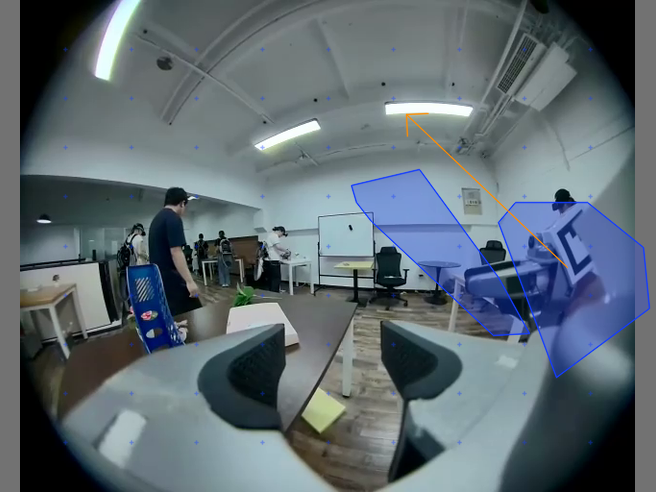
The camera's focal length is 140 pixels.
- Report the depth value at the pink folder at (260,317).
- roughly 2 feet
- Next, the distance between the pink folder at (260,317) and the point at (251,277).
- roughly 11 feet
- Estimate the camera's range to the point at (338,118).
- roughly 6 feet
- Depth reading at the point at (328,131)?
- roughly 8 feet
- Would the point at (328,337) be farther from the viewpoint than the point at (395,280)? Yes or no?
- no
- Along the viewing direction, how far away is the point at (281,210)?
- roughly 12 feet
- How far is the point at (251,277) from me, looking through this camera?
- roughly 11 feet
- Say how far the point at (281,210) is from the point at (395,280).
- roughly 10 feet
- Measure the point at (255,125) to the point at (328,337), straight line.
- roughly 11 feet
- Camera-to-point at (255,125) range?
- roughly 7 feet
